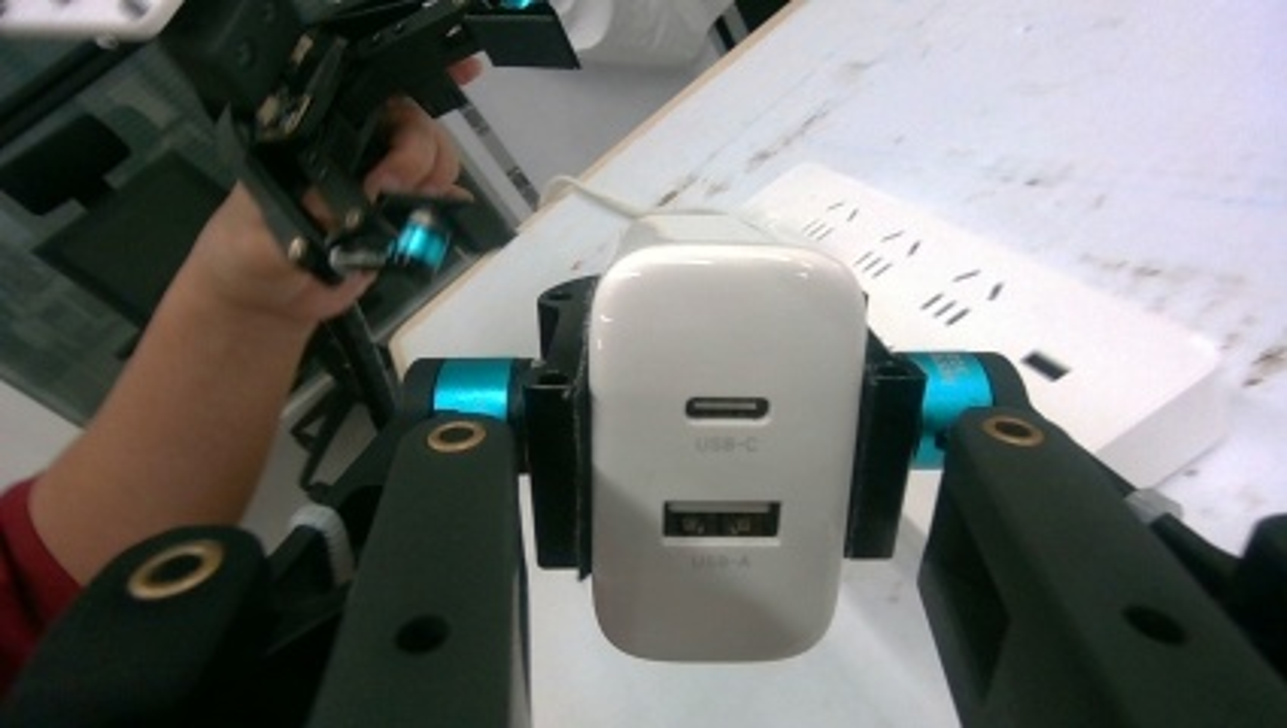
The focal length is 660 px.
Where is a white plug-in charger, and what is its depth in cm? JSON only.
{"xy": [726, 341], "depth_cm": 8.0}
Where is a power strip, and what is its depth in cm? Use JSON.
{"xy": [1124, 380], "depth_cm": 16.7}
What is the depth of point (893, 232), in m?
0.258
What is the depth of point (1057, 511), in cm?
6.2
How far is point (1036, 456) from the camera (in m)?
0.070
